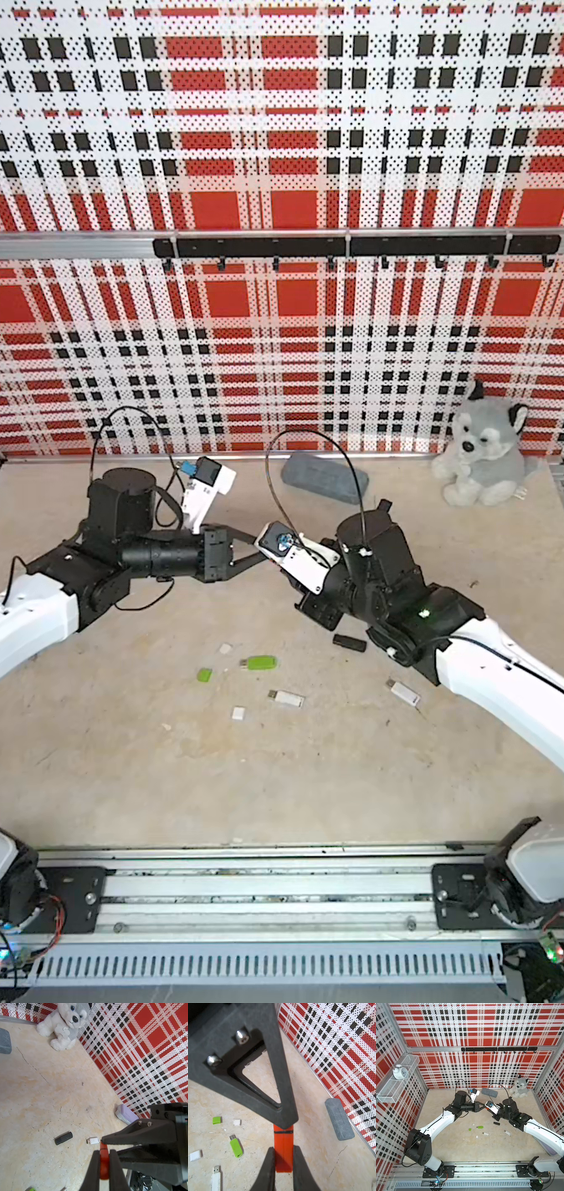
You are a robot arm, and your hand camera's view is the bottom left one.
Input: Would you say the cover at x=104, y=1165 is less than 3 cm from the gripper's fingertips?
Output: yes
